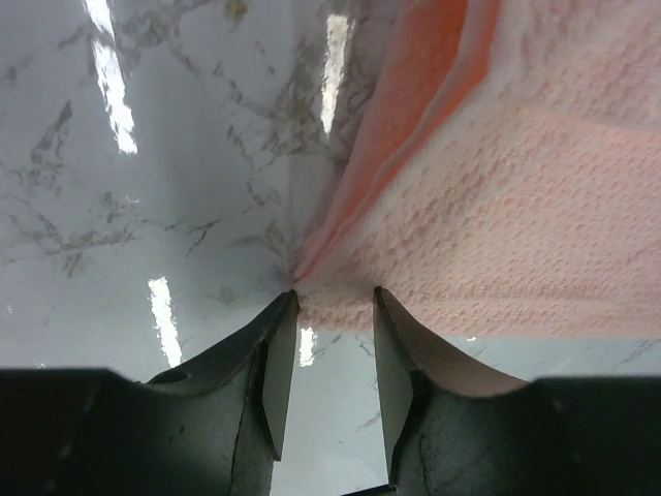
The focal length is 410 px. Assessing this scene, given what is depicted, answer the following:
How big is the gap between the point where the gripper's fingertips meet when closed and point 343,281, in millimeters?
8

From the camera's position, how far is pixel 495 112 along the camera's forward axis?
115 millimetres

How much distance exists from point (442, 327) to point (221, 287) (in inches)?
3.70

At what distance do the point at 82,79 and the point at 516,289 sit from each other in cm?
16.4

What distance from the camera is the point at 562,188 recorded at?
0.14 meters

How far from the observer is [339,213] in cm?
13.2

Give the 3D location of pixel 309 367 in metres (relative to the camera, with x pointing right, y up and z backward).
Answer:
(-0.012, -0.053, -0.183)

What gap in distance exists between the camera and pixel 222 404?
0.06m

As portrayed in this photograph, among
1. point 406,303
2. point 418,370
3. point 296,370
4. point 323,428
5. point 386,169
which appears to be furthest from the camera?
point 323,428

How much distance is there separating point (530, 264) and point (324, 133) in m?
0.10

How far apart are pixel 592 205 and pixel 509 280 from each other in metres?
0.04

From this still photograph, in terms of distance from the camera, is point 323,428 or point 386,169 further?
point 323,428

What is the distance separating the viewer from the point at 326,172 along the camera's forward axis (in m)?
0.12

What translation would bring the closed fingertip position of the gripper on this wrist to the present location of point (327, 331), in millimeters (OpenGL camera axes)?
(-2, -15, -20)

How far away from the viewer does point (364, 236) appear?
134 mm

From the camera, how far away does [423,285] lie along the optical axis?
0.511 ft

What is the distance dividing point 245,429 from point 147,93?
81mm

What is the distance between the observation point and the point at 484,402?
4.3 centimetres

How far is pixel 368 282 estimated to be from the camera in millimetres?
149

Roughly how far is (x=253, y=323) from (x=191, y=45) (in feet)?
0.23

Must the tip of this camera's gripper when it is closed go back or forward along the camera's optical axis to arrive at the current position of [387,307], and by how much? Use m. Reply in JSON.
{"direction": "back", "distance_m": 0.025}

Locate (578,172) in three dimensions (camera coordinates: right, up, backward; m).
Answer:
(0.084, 0.027, -0.139)

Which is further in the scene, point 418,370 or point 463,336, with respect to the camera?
point 463,336

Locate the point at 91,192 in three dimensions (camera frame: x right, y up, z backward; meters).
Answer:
(-0.067, 0.016, -0.109)

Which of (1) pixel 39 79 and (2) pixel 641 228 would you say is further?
(2) pixel 641 228

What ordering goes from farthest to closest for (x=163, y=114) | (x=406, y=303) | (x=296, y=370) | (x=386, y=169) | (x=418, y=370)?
(x=296, y=370), (x=406, y=303), (x=386, y=169), (x=163, y=114), (x=418, y=370)

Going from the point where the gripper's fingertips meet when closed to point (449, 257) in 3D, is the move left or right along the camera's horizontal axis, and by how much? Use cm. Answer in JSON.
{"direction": "right", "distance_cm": 4.3}
